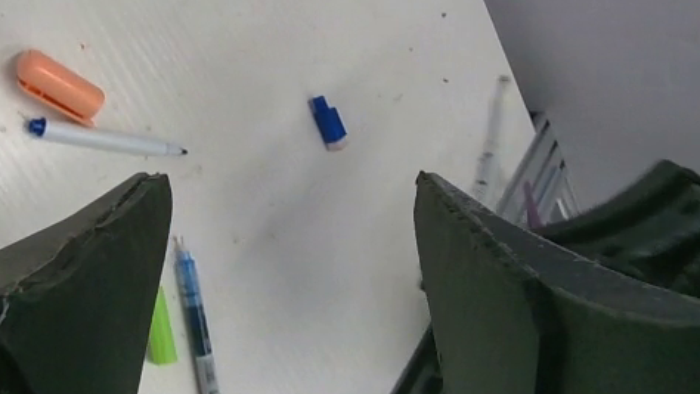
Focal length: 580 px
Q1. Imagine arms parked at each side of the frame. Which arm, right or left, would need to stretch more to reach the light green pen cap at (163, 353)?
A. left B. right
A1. B

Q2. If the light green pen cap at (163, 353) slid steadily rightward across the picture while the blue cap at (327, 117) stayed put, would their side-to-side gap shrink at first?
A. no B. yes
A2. B

